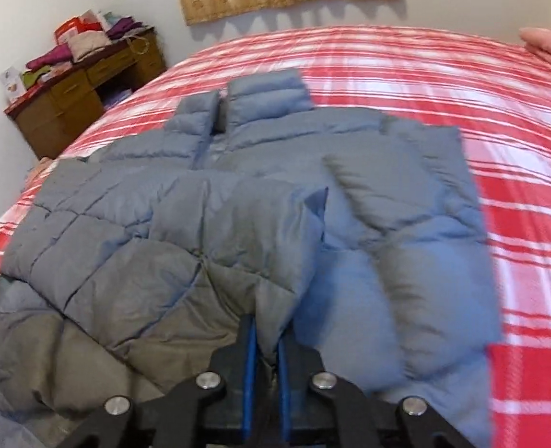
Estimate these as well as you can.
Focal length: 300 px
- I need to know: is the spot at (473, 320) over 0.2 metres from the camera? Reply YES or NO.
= NO
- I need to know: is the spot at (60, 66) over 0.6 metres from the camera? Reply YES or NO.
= YES
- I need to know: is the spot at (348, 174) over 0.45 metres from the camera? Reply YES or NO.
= NO
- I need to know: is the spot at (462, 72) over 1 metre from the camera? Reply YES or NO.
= NO
